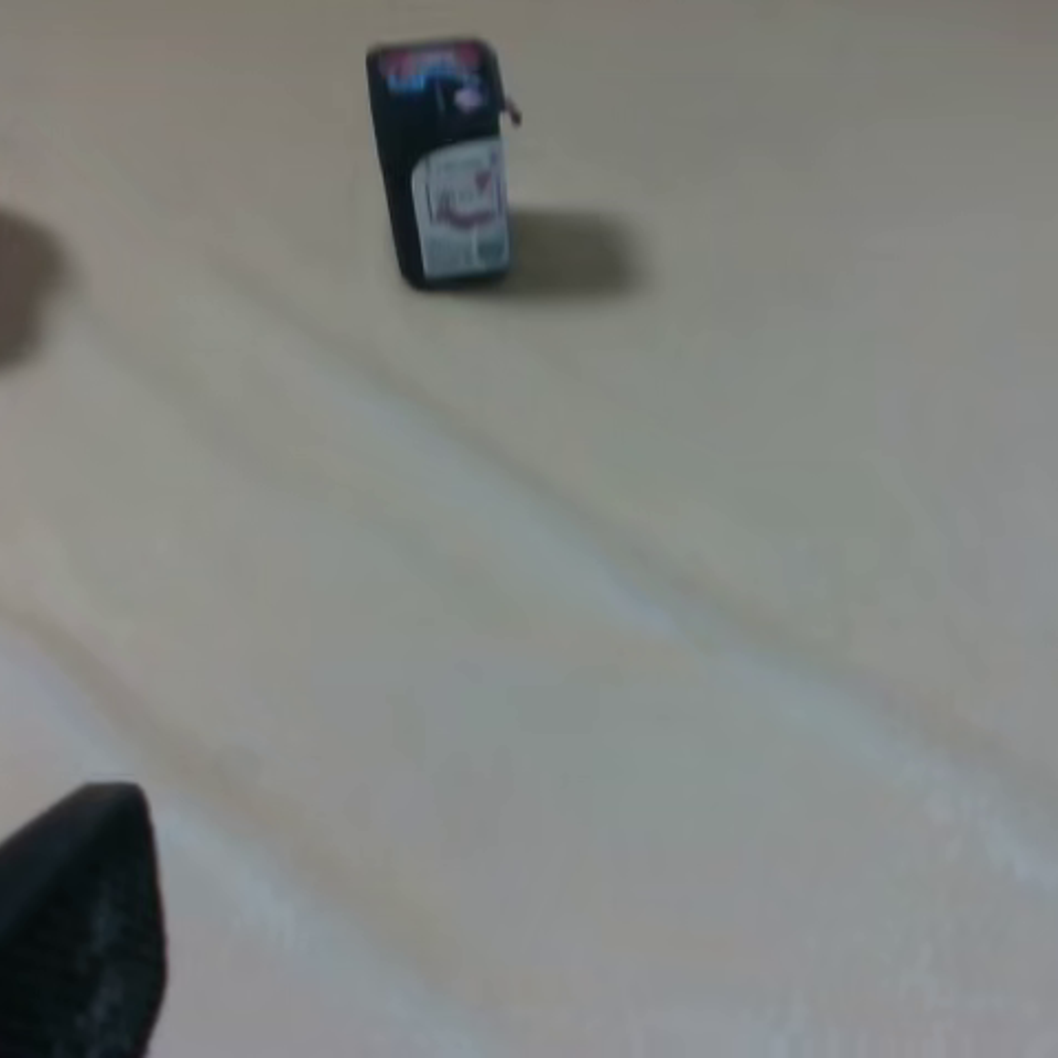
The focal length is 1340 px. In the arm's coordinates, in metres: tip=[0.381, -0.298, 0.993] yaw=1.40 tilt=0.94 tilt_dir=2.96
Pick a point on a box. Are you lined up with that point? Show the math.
Box: pixel (439, 159)
Spot straight below the gripper: below the image
Gap right in the image ~ -0.042 m
Gap up in the image ~ 0.304 m
Image right, in the arm's axes = (cos(yaw), sin(yaw)) = (cos(1.40), sin(1.40)) = (0.170, 0.985)
Image up, in the arm's axes = (-sin(yaw), cos(yaw)) = (-0.985, 0.170)
Move = gap right * image right + gap up * image up = -0.042 * (0.170, 0.985) + 0.304 * (-0.985, 0.170) = (-0.307, 0.010) m
New position = tip + move = (0.381, -0.298) + (-0.307, 0.010) = (0.074, -0.288) m
Distance to move = sqrt((-0.307)**2 + 0.010**2) = 0.307 m
Lined up (within 0.02 m)? 0.307 >= 0.02, so no
